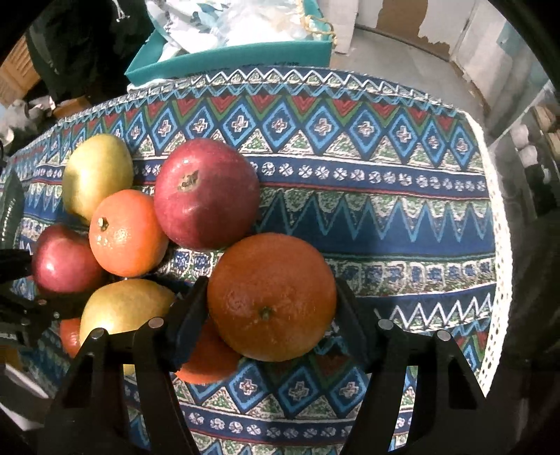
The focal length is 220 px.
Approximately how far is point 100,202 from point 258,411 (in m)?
0.19

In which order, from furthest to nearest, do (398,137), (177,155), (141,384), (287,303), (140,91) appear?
1. (140,91)
2. (398,137)
3. (177,155)
4. (287,303)
5. (141,384)

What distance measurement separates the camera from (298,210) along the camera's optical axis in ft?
0.52

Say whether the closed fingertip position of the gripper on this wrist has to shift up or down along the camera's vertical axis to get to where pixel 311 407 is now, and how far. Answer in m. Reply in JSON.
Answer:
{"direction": "down", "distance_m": 0.097}

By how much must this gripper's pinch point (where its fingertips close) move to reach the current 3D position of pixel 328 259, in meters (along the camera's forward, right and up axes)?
(0.018, 0.039, 0.013)

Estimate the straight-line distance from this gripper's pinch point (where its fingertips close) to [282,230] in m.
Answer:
0.04

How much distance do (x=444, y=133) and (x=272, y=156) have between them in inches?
6.69

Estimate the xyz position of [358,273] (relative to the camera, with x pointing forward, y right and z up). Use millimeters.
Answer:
(141, 62, -33)

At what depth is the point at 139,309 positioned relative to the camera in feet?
0.34

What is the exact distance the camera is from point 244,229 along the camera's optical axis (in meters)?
0.13

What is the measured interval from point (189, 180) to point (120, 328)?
94 mm

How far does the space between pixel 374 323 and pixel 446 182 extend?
15.3 centimetres

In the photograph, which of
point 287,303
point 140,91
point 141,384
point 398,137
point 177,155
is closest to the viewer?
point 141,384

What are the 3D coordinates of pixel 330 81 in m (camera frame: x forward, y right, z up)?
(0.161, 0.055, 0.134)

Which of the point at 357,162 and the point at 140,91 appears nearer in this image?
the point at 357,162

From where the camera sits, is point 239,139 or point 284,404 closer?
point 284,404

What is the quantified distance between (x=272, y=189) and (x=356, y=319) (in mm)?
114

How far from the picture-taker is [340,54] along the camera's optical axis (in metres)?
0.72

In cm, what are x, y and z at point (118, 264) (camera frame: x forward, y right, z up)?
(11.4, -9.9, -2.5)

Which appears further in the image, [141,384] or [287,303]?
[287,303]

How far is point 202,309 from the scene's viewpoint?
0.09 meters

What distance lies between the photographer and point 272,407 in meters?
0.12

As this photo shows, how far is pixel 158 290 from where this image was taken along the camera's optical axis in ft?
0.40

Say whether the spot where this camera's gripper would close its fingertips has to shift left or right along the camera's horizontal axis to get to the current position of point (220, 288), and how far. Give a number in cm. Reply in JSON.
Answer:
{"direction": "left", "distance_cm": 2.3}

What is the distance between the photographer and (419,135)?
148 mm

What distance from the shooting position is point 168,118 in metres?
0.17

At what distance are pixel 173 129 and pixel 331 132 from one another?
142mm
